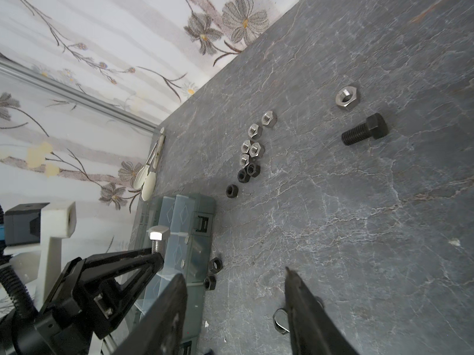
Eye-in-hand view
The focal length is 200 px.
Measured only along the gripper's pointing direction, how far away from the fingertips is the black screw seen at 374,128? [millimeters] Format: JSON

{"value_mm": 134}

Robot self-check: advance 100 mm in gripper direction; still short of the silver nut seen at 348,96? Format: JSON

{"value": true}

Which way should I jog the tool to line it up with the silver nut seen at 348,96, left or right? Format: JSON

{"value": "right"}

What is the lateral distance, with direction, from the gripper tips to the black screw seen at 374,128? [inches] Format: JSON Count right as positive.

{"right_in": 5.6}

